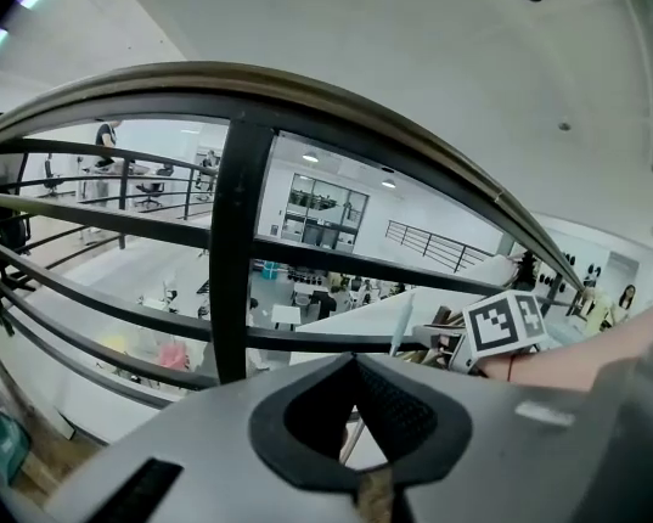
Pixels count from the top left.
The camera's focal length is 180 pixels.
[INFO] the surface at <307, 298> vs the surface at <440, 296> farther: the surface at <307, 298>
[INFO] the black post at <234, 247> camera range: 246 mm
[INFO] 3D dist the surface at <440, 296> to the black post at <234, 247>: 2976 mm
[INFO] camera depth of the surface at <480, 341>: 155 mm
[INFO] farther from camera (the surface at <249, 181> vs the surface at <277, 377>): the surface at <249, 181>
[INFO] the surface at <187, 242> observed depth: 234 mm
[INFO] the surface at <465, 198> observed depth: 269 mm
